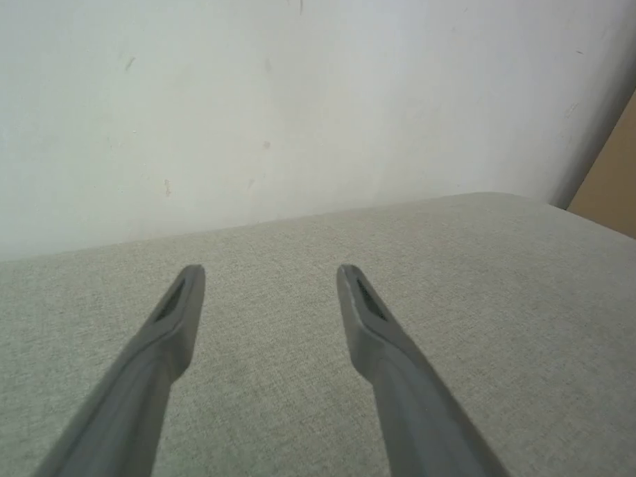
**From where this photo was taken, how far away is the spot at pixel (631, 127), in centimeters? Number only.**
70.9

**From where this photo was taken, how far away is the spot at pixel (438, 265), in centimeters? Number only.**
30.1

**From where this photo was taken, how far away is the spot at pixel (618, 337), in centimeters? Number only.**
24.7

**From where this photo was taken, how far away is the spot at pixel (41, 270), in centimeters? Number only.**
22.8

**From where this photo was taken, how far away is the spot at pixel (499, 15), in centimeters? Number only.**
54.4

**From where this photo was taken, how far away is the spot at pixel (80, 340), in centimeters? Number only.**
17.2

